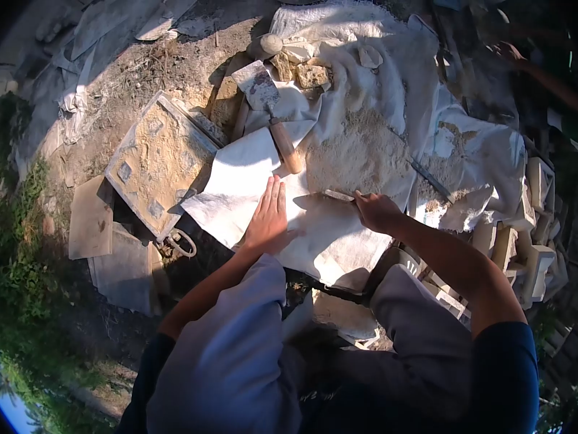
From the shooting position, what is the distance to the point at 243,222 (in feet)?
1.540

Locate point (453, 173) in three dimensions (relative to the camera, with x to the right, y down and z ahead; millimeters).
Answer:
(490, -135, 523)

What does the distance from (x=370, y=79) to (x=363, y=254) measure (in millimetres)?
463

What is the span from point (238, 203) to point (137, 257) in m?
0.334

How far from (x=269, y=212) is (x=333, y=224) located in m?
0.171

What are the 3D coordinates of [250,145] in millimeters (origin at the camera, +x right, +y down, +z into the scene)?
(-75, -142, 420)

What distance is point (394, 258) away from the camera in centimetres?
55.1

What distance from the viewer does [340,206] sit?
550 millimetres

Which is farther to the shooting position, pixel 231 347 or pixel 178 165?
pixel 178 165

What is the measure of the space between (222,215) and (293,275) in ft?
0.790

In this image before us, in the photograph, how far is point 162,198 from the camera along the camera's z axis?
40.2 centimetres

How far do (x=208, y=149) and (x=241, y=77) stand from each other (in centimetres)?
17.1

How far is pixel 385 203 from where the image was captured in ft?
1.416

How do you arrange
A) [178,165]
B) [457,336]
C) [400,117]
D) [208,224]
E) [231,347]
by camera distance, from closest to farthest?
[231,347] < [457,336] < [178,165] < [208,224] < [400,117]

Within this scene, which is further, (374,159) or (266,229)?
(374,159)

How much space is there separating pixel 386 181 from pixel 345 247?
0.200 metres

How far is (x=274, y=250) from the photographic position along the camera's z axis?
0.471 metres

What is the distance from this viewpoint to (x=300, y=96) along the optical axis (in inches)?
18.53

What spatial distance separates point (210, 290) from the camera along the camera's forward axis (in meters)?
0.357

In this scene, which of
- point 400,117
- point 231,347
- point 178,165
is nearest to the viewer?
point 231,347

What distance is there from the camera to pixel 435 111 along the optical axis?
0.465 meters

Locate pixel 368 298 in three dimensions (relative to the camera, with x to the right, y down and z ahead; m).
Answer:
(0.225, 0.227, 0.570)

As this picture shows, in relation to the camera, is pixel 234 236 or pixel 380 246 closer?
pixel 234 236
